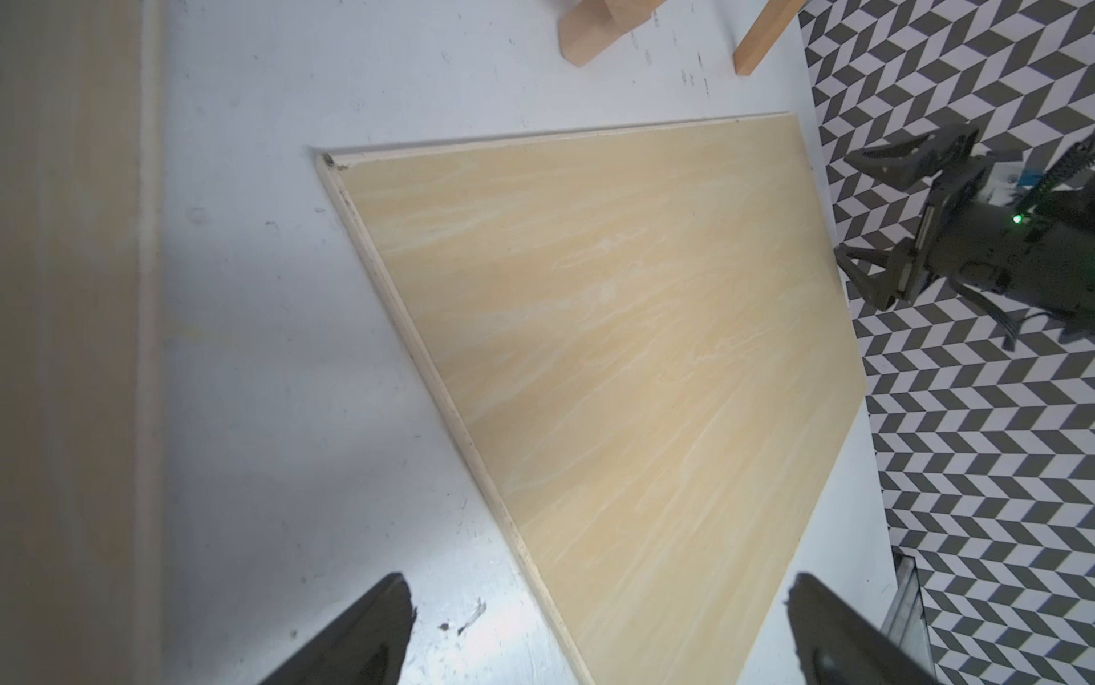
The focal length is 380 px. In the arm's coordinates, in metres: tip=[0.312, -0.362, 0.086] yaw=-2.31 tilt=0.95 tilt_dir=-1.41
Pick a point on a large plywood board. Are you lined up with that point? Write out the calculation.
Large plywood board: pixel (606, 279)
Where the gripper would land if lowered vertically: (459, 535)
Error right in the picture ≈ 0.075 m
Error up in the picture ≈ 0.113 m
Picture right, in the arm's axes = (cos(yaw), sin(yaw)) = (cos(-2.31), sin(-2.31)) = (-0.674, -0.739)
Picture up, in the arm's axes = (-sin(yaw), cos(yaw)) = (0.739, -0.674)
Move = error right * picture right + error up * picture up = 0.075 * (-0.674, -0.739) + 0.113 * (0.739, -0.674) = (0.033, -0.132) m
New position = tip + move = (0.312, -0.362) + (0.033, -0.132) = (0.345, -0.494) m
Length of the move = sqrt(0.033^2 + (-0.132)^2) = 0.136 m
Lined up (within 0.02 m)? 0.136 >= 0.02, so no
